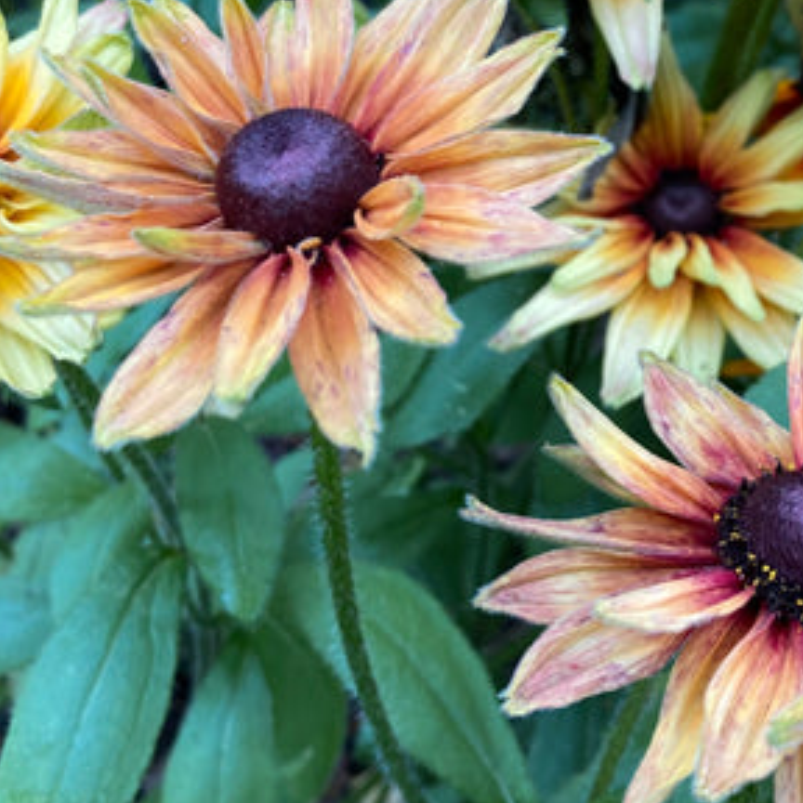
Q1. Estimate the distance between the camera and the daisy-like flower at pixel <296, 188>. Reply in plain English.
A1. Roughly 273 mm.

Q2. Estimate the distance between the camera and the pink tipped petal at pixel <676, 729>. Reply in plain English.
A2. Roughly 266 mm.

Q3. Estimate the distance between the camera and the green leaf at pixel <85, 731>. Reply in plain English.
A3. Roughly 345 mm.

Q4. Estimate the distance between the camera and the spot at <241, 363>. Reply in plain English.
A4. Roughly 258 mm.

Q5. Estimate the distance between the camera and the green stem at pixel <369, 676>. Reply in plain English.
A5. Roughly 312 mm.

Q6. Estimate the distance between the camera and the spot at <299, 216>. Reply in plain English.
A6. Roughly 273 mm.

